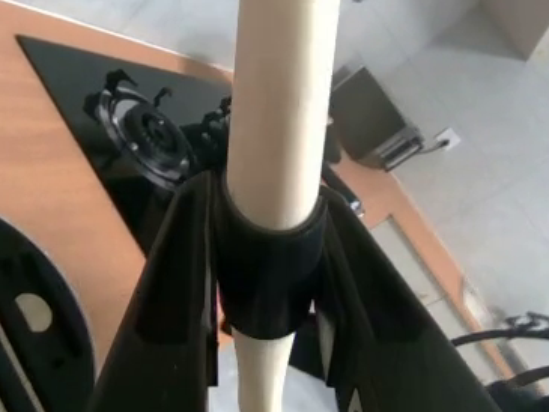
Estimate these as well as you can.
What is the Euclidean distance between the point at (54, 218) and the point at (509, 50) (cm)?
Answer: 201.1 cm
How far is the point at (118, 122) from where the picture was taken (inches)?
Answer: 26.5 in
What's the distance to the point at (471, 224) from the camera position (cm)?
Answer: 215.9 cm
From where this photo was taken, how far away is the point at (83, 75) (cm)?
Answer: 73.5 cm
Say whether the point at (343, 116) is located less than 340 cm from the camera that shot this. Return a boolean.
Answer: True
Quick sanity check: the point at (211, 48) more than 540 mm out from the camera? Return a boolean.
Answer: True
